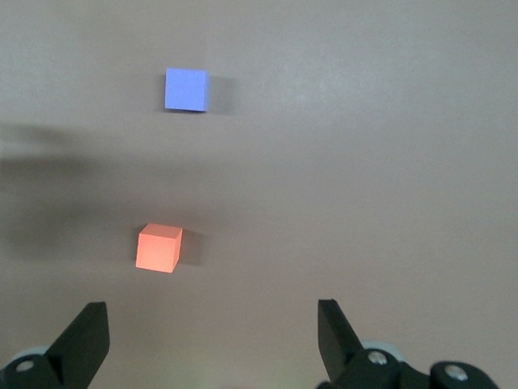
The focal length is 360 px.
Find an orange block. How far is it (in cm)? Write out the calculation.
Position in the image: (159, 240)
Opposite edges: (155, 269), (162, 225)
Apparent size = sqrt((162 - 155)^2 + (269 - 225)^2) = 45 px
True size ≈ 7.7 cm
Depth = focal length * true size / apparent size = 360 * 7.7 / 45 = 61.6 cm
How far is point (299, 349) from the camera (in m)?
0.680
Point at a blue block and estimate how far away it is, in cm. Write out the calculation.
Position in the image: (188, 85)
Opposite edges: (165, 88), (207, 91)
Apparent size = sqrt((207 - 165)^2 + (91 - 88)^2) = 42 px
True size ≈ 6.5 cm
Depth = focal length * true size / apparent size = 360 * 6.5 / 42 = 55.7 cm
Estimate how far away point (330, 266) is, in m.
0.647
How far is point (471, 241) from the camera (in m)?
0.628
